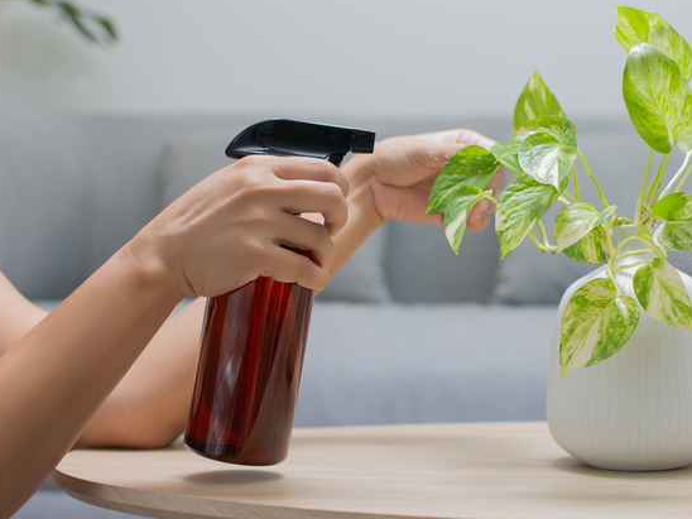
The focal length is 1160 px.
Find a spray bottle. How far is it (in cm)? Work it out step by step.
Position in the image: (260, 327)
Edge pixels: (227, 461), (306, 123)
Apparent size = √((306 - 227)² + (461 - 123)²) = 347 px
Physical size ≈ 21.6 cm
Distance from the camera = focal length × physical size / apparent size = 1160 × 21.6 / 347 = 72.2 cm
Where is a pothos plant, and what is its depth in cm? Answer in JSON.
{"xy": [596, 216], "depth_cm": 73.8}
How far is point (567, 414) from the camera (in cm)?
78.6
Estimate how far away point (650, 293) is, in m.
0.727
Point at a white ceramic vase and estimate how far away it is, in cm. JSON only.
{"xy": [644, 392], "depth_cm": 76.4}
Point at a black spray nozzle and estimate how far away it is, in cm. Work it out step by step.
Position in the image: (301, 140)
Edge pixels: (231, 140), (373, 142)
Apparent size = √((373 - 231)² + (142 - 140)²) = 142 px
Physical size ≈ 8.9 cm
Distance from the camera = focal length × physical size / apparent size = 1160 × 8.9 / 142 = 72.7 cm
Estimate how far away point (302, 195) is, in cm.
69.6
